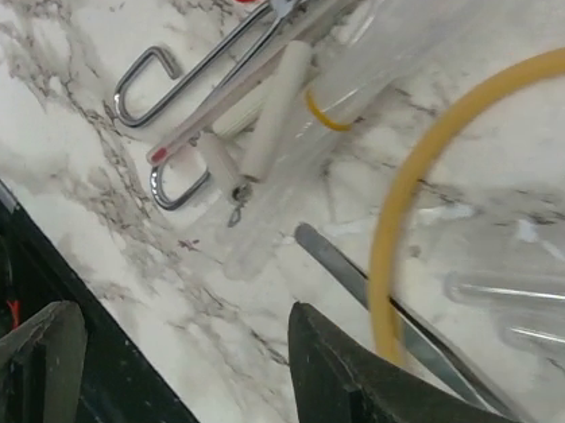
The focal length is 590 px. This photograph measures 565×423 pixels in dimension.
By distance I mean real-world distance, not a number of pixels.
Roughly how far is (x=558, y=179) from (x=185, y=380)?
0.198m

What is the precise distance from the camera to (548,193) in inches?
7.79

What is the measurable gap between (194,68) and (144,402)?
0.187 metres

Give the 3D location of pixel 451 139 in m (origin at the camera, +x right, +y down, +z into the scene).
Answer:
(0.057, -0.025, 0.213)

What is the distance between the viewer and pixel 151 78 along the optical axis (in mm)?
293

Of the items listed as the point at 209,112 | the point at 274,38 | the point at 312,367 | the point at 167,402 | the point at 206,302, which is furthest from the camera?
the point at 167,402

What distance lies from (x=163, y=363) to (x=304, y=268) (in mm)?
109

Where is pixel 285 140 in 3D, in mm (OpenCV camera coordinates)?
(0, -29, 247)

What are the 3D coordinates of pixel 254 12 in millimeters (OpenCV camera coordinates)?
(-13, -82, 246)

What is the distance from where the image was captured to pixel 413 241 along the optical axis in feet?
0.735

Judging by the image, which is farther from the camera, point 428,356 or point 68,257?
point 68,257

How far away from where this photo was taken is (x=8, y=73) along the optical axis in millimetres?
369

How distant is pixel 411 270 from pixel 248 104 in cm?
9.7

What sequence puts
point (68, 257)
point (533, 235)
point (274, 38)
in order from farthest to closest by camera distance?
1. point (68, 257)
2. point (274, 38)
3. point (533, 235)

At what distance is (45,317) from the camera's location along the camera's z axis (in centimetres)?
12.3

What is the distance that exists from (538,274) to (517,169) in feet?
0.114

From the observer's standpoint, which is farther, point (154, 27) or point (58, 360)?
point (154, 27)

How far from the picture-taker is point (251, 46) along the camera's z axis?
0.253m

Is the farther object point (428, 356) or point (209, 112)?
point (209, 112)

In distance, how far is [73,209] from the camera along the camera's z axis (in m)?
0.342

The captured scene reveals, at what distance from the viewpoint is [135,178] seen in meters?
0.307

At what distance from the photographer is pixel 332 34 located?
0.235 meters

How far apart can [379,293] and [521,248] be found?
50 mm
